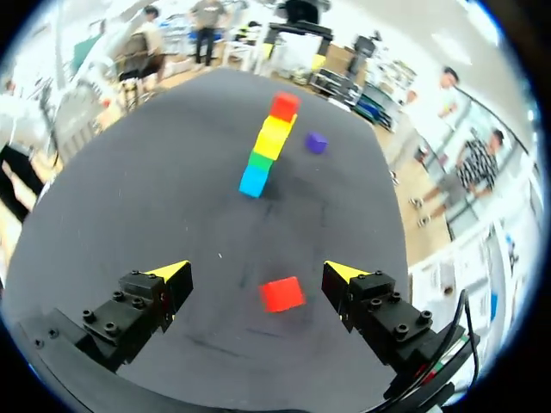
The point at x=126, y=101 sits 139.9 centimeters from the camera.
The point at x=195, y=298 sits 15.7 centimeters from the camera.
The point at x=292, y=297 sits 15.5 centimeters from the camera.
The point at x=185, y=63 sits 237.3 centimeters from the camera.
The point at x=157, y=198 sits 21.0 centimeters from the camera.
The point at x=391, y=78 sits 252.5 centimeters from the camera.
